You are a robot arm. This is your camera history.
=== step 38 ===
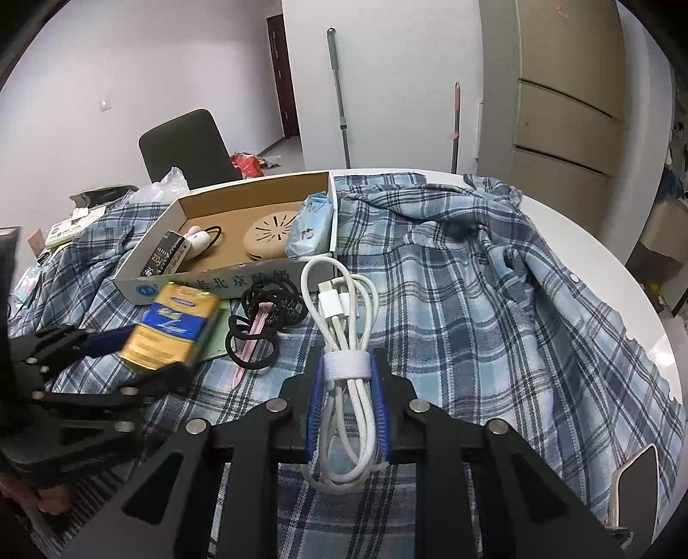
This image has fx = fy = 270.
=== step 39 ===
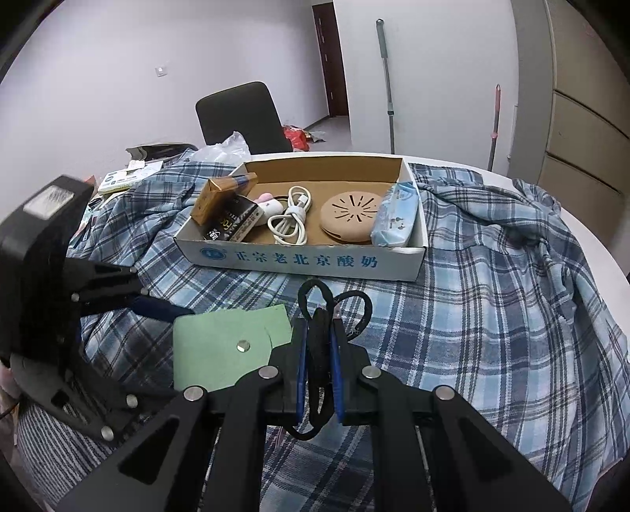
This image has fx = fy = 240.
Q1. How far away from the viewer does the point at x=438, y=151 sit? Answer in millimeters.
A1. 1110

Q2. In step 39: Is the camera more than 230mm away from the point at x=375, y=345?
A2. No

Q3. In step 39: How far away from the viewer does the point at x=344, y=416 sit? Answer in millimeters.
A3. 66

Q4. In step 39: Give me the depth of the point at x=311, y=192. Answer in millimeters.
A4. 322

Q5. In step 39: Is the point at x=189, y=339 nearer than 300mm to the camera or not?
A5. Yes

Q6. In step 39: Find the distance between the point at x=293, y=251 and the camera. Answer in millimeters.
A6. 195

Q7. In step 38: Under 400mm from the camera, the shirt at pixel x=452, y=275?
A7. Yes

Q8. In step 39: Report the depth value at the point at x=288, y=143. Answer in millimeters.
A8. 1198

